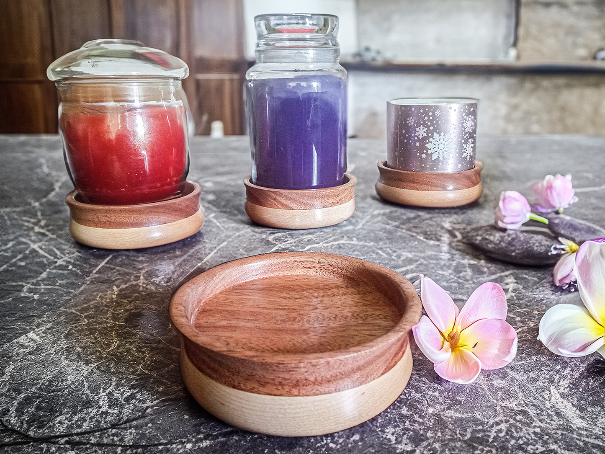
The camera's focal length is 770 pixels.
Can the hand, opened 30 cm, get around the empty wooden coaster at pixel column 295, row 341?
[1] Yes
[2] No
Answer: [1] Yes
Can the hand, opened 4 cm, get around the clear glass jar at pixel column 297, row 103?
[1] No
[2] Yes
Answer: [1] No
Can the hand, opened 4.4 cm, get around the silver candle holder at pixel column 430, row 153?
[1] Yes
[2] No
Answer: [2] No
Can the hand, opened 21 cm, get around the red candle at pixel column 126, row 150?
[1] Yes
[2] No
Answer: [1] Yes
